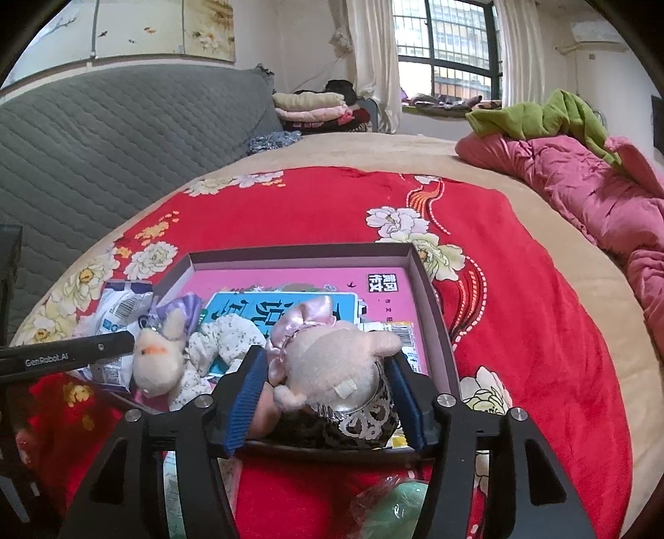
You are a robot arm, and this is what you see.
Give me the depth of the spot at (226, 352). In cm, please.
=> Roughly 19cm
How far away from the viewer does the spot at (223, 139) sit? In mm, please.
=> Roughly 980mm
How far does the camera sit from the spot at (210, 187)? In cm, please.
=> Roughly 60cm
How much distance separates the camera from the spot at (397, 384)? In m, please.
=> Roughly 0.09m
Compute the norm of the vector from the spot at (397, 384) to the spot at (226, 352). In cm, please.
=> Roughly 14cm
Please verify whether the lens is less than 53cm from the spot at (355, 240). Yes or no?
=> Yes
